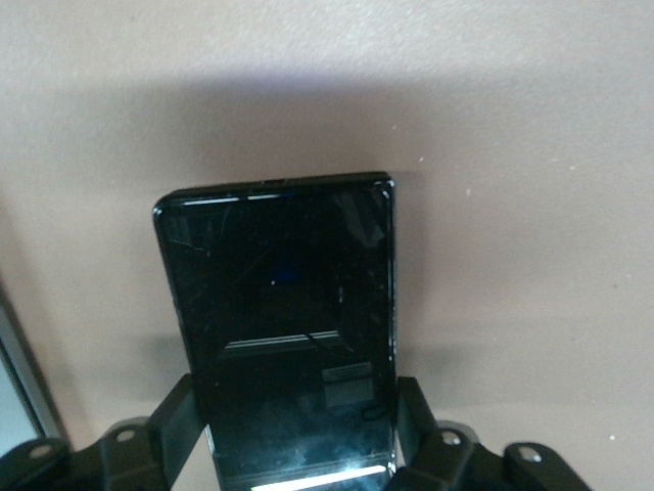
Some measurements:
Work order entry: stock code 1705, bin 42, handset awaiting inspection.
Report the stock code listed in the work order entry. 1705
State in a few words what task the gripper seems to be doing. gripping or picking up a phone
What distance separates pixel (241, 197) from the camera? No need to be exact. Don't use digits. Eleven centimetres
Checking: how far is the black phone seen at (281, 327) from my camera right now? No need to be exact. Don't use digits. Thirteen centimetres
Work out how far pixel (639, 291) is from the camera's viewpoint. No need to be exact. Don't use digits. Fourteen centimetres
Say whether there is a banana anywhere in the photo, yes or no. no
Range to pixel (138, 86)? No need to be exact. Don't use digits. Twelve centimetres
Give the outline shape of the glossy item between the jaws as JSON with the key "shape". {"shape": "rounded rectangle"}
